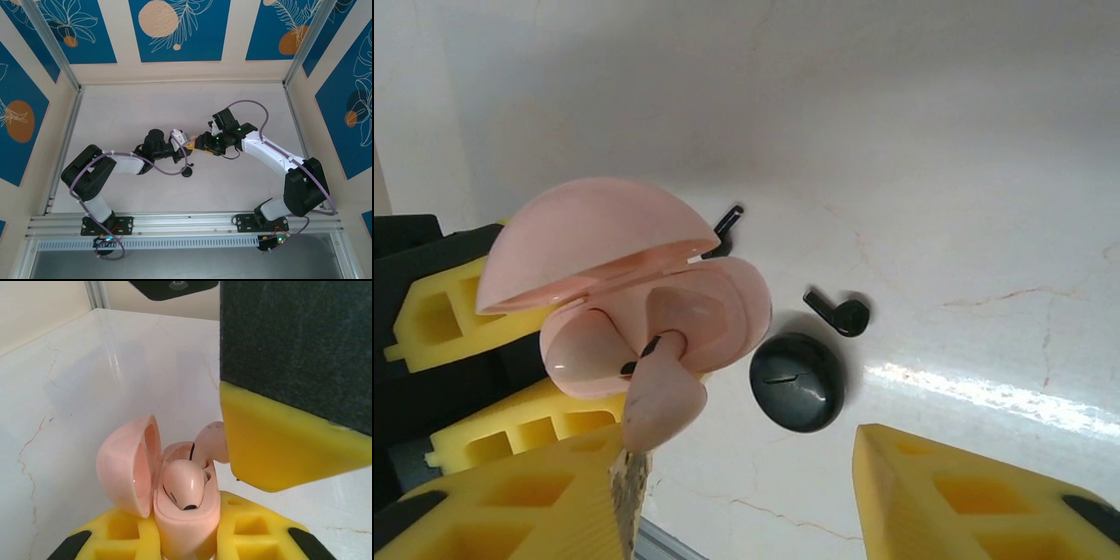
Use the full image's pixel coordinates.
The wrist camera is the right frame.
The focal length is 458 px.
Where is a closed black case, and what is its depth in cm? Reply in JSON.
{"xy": [797, 382], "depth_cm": 21.1}
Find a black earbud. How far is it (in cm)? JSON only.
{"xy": [837, 311], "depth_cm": 20.4}
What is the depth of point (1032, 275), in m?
0.161
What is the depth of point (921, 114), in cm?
17.0
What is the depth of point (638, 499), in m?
0.088
